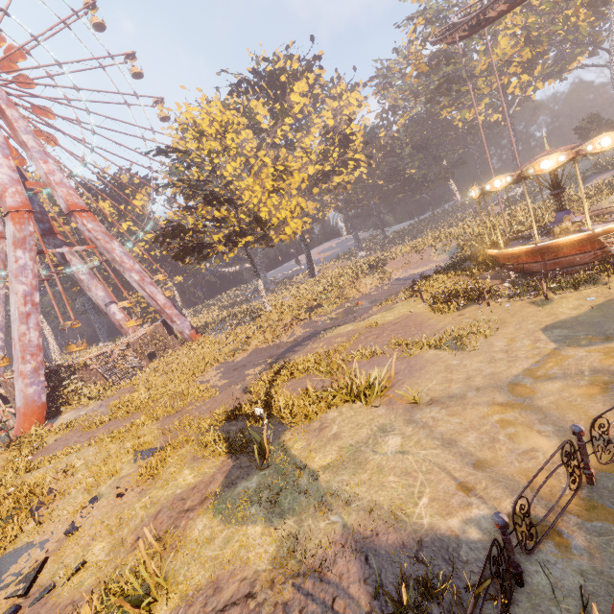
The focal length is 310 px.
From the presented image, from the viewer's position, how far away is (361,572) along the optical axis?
4254 millimetres

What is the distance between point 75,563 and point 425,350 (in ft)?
36.3

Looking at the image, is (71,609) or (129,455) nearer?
(71,609)

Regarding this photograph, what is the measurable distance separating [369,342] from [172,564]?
33.9 feet

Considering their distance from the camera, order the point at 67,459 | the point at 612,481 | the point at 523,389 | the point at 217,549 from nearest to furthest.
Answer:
the point at 612,481, the point at 217,549, the point at 523,389, the point at 67,459

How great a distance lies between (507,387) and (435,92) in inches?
2257

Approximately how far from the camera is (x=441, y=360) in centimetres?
991

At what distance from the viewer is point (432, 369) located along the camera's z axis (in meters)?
9.49

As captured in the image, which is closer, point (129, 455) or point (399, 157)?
point (129, 455)

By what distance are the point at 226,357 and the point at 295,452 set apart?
17.3 m

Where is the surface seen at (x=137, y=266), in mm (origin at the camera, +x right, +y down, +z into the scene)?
(-16306, -3926, 29562)

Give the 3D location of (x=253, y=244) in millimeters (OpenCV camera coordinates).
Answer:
(-5390, -6361, 31078)

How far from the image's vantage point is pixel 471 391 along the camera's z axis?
305 inches

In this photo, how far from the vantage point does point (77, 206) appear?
26656 mm

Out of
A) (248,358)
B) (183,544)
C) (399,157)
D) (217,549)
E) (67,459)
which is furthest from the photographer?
(399,157)

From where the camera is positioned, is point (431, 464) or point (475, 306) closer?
point (431, 464)

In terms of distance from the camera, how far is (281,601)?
432 cm

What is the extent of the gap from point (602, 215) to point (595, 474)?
18638mm

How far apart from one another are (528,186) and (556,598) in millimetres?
60949

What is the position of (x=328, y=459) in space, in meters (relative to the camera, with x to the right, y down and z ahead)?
(0.49, 3.47, 7.00)

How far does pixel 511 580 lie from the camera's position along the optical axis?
3.78 metres

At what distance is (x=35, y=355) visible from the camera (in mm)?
21078

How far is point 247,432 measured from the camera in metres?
9.06
